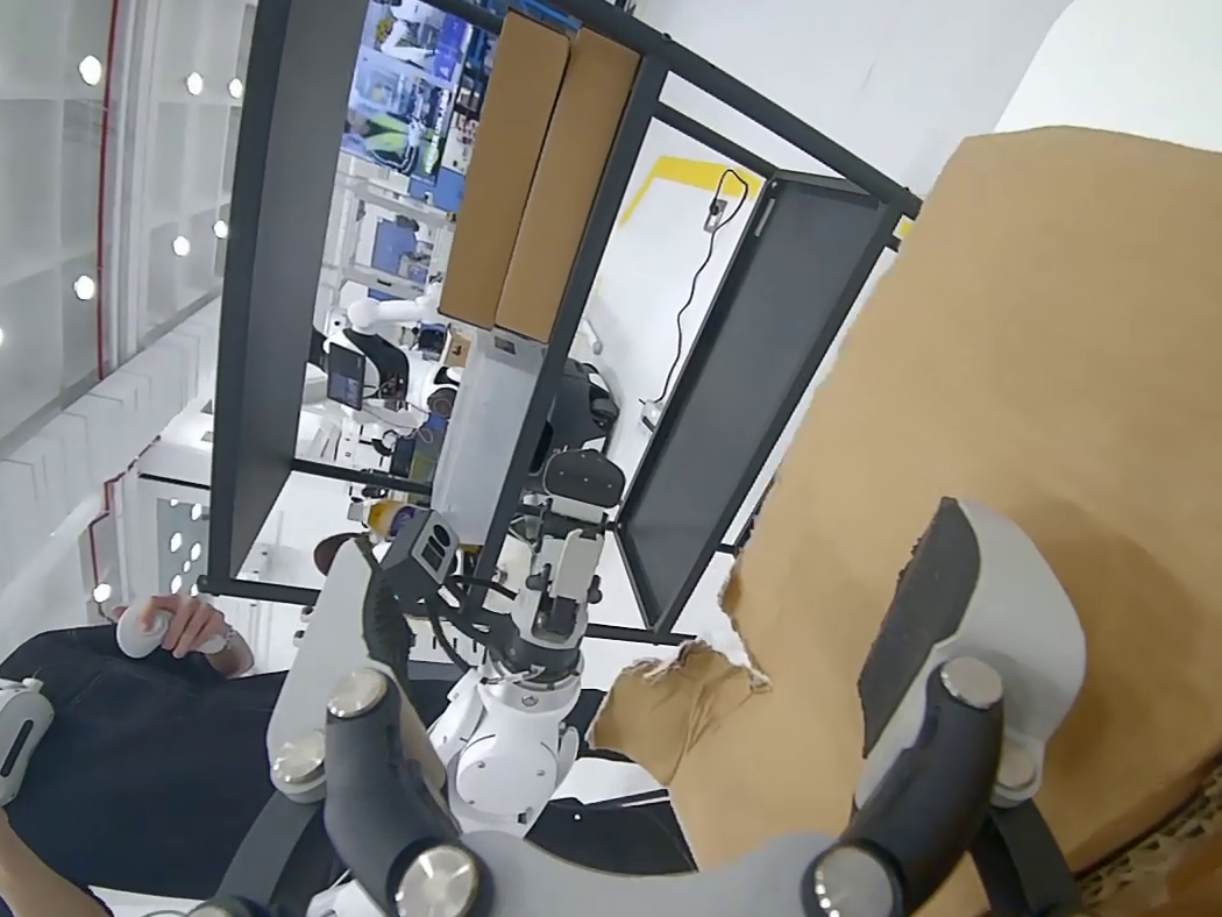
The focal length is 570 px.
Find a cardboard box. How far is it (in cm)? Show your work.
Pixel: (531, 57)
Edge pixels: (468, 323), (539, 24)
Span in the image = sqrt((539 - 468)^2 + (323 - 24)^2) = 307 px
Real span ≈ 29.9 cm
Depth = focal length * real span / span in the image = 570 * 29.9 / 307 = 55.5 cm
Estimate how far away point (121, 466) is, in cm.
378.1
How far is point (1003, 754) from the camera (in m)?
0.076
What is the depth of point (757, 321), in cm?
91.8
